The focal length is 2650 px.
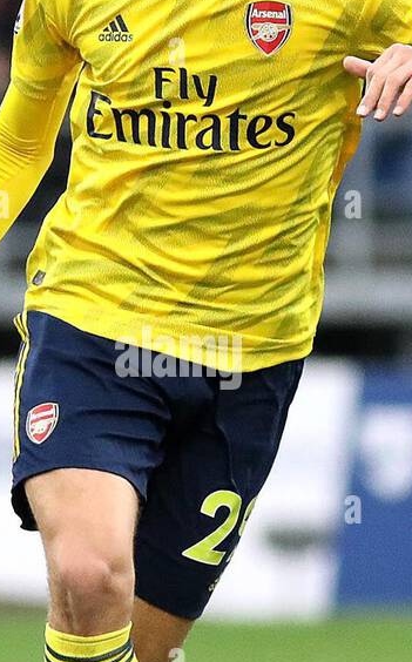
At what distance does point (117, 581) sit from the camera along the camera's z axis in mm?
5430

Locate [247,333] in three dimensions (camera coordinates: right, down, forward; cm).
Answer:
(9, 1, 580)

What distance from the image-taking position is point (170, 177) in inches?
226

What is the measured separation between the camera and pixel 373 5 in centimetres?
563

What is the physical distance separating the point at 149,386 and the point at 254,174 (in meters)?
0.51

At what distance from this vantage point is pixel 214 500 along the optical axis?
584cm

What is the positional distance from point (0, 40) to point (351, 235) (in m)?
2.75

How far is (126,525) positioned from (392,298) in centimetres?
1182

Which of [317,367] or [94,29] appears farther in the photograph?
[317,367]

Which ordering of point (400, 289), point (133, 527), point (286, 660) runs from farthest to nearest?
point (400, 289), point (286, 660), point (133, 527)

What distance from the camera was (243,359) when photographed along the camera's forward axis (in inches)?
228

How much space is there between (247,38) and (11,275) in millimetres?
11620

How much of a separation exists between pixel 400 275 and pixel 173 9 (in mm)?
11618

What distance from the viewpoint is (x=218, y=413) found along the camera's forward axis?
5787mm

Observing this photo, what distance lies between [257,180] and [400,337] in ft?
41.4

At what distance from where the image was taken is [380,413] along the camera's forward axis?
1551 centimetres

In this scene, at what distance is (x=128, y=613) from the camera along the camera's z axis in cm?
552

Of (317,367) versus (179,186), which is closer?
(179,186)

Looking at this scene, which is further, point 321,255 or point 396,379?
point 396,379

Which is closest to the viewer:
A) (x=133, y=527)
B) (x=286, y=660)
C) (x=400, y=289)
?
(x=133, y=527)

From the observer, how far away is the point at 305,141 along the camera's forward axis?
5780mm

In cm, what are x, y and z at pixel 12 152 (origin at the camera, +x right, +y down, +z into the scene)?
(-44, -41, 610)

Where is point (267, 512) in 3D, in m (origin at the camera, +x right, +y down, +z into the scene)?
(0.35, 1.04, 15.20)
